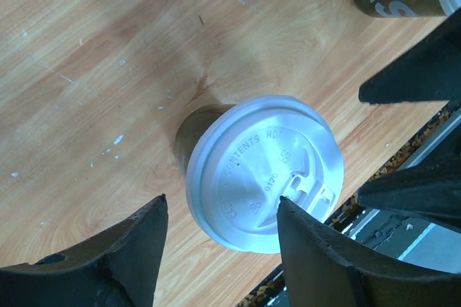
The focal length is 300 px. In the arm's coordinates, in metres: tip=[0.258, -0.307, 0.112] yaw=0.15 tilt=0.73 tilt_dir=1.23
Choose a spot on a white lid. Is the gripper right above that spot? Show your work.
White lid: at (267, 154)
Spot straight below the gripper: (222, 202)
Gap right in the picture ≈ 0.022 m
Gap up in the picture ≈ 0.024 m
Picture right, in the arm's axes = (cos(yaw), sin(yaw)) = (cos(0.15), sin(0.15)) = (0.989, 0.149)
Picture up, in the arm's axes = (-sin(yaw), cos(yaw)) = (-0.149, 0.989)
Move = gap right × picture right + gap up × picture up = 0.022 × (0.989, 0.149) + 0.024 × (-0.149, 0.989) = (0.018, 0.027) m
Target = tip + move = (0.258, -0.307) + (0.018, 0.027) = (0.276, -0.280) m
Length of the move = √(0.018² + 0.027²) = 0.032 m
Lined up (within 0.02 m)? 0.032 ≥ 0.02, so no
